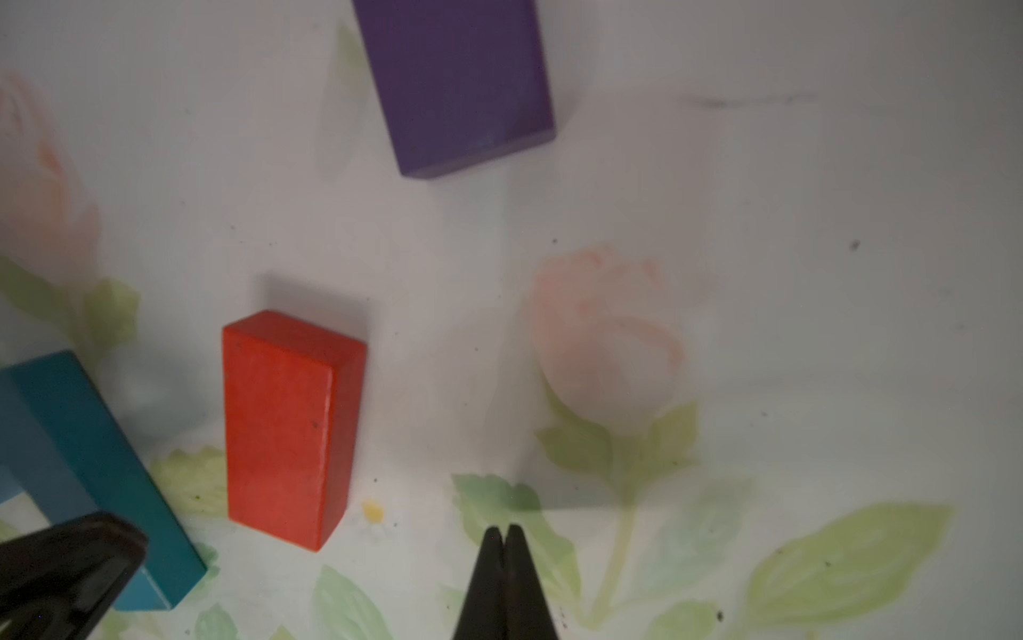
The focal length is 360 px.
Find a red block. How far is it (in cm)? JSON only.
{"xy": [288, 426], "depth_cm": 8.9}
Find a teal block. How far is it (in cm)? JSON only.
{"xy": [82, 471], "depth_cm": 10.9}
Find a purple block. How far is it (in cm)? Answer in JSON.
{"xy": [459, 82], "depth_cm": 5.9}
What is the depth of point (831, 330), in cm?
7.4
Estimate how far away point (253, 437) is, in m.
0.09
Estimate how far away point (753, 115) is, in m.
0.07
